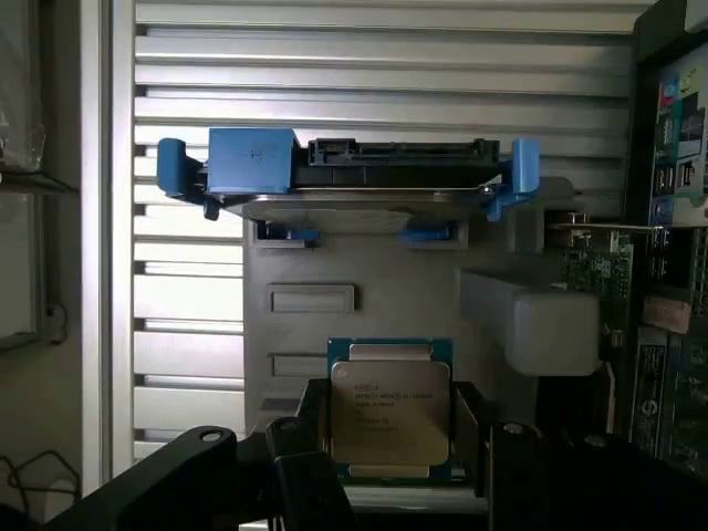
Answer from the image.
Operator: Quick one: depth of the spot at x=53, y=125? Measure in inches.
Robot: About 43.2 inches
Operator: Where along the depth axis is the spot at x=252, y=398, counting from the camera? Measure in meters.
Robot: About 0.292 meters
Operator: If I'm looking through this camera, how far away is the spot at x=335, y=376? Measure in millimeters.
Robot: About 138 millimeters
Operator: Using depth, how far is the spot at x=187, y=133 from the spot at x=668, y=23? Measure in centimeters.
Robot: About 29.5 centimeters
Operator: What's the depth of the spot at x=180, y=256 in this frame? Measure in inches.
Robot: About 11.8 inches
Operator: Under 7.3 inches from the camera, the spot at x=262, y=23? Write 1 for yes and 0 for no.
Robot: 0
